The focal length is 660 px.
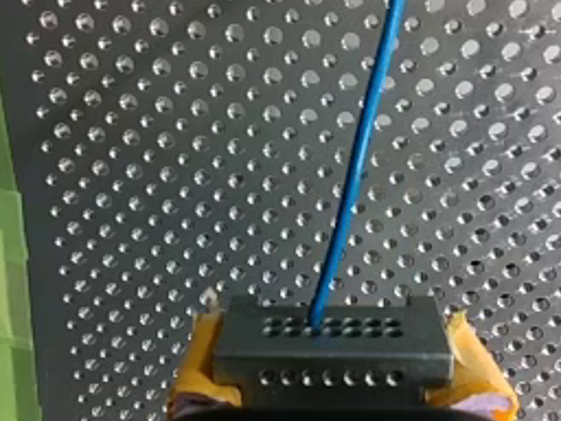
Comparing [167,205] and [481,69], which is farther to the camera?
[167,205]

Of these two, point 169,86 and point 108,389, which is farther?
point 108,389

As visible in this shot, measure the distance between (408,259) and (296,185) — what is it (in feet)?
0.26

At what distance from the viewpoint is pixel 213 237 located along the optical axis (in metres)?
0.39

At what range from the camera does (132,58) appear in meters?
0.36

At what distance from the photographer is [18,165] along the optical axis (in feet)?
1.31

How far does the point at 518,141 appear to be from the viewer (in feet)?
1.12

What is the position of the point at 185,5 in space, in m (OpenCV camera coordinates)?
(-0.048, -0.104, 0.346)

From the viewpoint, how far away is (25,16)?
363 mm

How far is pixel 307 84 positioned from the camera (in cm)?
35.1

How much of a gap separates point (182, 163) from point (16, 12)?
11.4 cm

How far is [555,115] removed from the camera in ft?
1.09

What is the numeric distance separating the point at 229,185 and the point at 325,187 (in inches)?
2.18

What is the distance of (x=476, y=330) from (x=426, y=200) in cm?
8.9

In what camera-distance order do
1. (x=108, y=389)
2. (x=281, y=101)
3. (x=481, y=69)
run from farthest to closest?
1. (x=108, y=389)
2. (x=281, y=101)
3. (x=481, y=69)

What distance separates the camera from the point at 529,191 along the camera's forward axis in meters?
0.35

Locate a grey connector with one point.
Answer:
(331, 347)

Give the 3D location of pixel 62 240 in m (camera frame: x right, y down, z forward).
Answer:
(-0.134, 0.019, 0.417)
